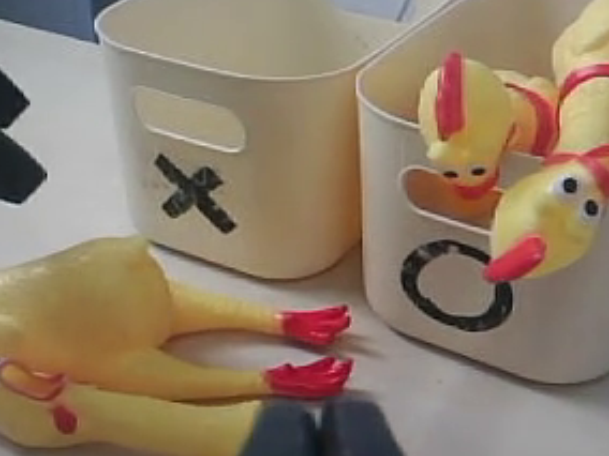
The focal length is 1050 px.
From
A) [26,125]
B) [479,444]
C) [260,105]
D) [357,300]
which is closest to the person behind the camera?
[479,444]

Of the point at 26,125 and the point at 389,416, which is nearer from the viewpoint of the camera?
the point at 389,416

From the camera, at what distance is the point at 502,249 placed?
15.38 inches

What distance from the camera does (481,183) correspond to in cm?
42.8

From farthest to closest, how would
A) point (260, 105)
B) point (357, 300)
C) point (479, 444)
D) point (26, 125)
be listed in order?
point (26, 125)
point (357, 300)
point (260, 105)
point (479, 444)

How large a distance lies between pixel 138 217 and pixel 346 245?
0.138 meters

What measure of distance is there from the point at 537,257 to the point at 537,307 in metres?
0.179

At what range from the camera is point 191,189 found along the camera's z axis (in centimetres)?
64.0

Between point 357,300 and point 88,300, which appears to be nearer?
point 88,300

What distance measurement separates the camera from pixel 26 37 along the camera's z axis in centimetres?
100.4

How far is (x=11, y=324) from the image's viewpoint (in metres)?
0.538

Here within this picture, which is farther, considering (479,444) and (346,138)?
(346,138)

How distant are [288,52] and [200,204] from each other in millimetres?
221

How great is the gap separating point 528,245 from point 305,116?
23.0 centimetres

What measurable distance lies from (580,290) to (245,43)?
0.360m

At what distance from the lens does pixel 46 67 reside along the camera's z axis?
946 mm

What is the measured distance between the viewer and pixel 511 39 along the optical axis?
715mm

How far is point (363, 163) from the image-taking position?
0.576m

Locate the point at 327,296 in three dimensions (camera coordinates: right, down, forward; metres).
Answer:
(0.014, 0.042, 0.645)

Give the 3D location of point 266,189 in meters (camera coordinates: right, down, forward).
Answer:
(-0.022, -0.023, 0.612)

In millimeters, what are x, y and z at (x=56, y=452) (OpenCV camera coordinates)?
(-124, 112, 534)

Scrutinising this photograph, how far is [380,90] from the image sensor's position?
0.589 m

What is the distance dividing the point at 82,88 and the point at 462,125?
56.7 centimetres
